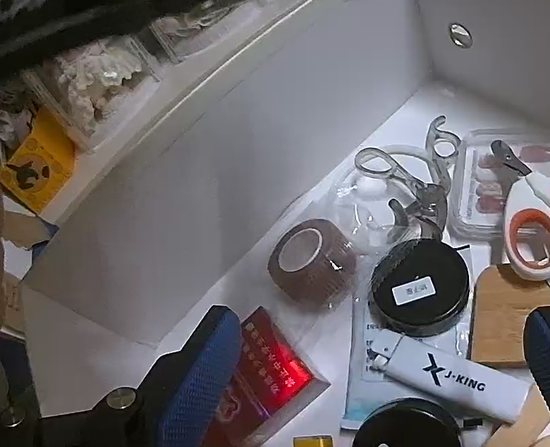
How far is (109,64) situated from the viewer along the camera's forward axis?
47.8cm

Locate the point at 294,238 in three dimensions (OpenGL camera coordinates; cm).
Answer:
(1.0, -0.7, -21.6)

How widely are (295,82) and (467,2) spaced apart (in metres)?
0.107

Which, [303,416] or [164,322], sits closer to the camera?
[303,416]

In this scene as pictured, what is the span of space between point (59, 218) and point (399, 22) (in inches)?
16.73

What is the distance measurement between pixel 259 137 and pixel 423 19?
0.424ft

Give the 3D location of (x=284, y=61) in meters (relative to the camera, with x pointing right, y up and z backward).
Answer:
(0.003, 0.084, -0.210)

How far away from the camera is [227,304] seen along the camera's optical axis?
0.814ft

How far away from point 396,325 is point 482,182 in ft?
0.290

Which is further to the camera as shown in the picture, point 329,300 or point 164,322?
point 164,322

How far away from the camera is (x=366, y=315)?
18.8cm

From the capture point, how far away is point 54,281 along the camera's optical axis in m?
0.197

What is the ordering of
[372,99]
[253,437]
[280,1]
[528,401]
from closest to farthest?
1. [528,401]
2. [253,437]
3. [372,99]
4. [280,1]

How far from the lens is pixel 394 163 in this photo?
9.02 inches

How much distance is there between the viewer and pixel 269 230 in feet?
0.856

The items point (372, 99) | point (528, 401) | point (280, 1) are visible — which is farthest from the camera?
point (280, 1)

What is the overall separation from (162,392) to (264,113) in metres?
0.171

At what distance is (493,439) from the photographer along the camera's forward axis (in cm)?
13.4

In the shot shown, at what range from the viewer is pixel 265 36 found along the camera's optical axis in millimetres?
196

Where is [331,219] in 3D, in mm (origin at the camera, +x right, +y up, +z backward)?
(30, 2, -226)

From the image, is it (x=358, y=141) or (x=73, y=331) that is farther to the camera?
(x=358, y=141)

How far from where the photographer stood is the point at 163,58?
507mm

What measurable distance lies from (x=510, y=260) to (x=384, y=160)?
0.102 meters
